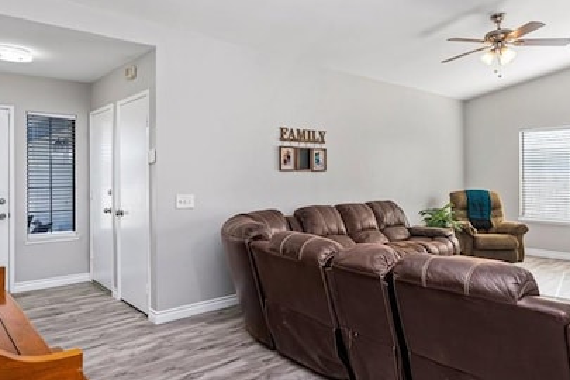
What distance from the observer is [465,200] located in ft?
20.5

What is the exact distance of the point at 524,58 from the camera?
17.7 ft

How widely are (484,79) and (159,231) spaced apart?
5.24 meters

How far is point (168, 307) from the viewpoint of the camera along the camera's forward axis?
398 centimetres

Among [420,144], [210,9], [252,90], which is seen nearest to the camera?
[210,9]

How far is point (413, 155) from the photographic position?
6.41 meters

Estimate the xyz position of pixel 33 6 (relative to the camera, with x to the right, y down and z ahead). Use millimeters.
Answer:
(-1855, -1368, 3211)

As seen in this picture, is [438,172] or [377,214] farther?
[438,172]

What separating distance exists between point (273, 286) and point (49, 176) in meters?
3.61

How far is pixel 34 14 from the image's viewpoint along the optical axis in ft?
10.6

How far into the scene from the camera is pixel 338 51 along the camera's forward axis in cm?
471

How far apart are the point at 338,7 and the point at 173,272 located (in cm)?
284

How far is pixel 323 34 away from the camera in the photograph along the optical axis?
424 centimetres

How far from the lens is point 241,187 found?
4.42 metres

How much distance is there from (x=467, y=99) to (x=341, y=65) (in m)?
3.39

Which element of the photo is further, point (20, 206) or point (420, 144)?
point (420, 144)

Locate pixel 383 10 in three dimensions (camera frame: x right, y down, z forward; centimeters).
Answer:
(92, -167, 378)

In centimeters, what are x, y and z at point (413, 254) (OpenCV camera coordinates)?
(64, 32, 206)

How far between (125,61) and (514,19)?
3.99 m

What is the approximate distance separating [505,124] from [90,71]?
20.6ft

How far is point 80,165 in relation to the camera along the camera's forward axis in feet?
17.8

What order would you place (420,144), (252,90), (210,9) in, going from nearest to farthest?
(210,9) → (252,90) → (420,144)

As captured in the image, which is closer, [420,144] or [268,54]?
[268,54]
